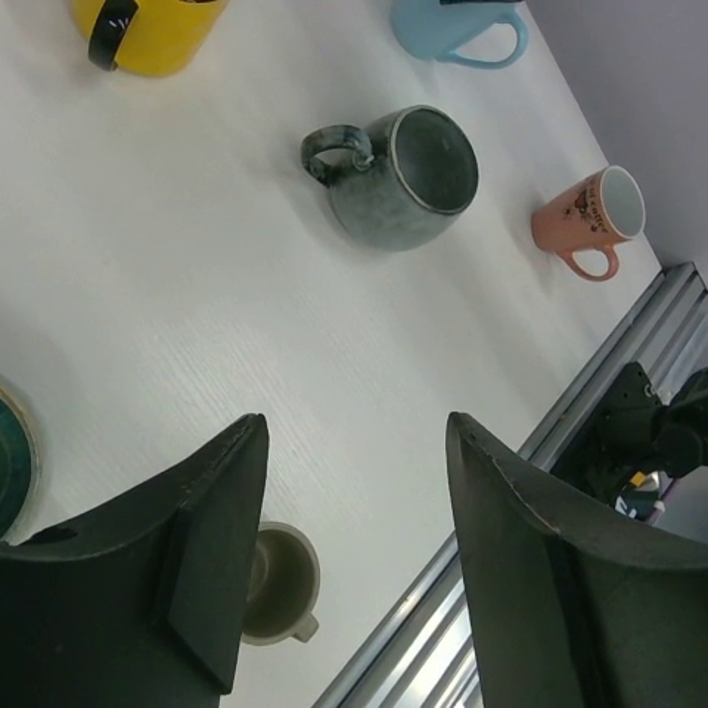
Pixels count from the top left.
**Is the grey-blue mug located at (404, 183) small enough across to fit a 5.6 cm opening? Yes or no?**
no

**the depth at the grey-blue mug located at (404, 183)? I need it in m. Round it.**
Looks like 0.38 m.

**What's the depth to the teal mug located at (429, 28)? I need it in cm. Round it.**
About 49 cm from the camera.

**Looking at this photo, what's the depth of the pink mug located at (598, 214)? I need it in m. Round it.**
0.51 m, roughly.

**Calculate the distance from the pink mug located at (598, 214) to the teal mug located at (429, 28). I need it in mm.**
Roughly 218 mm in a straight line.

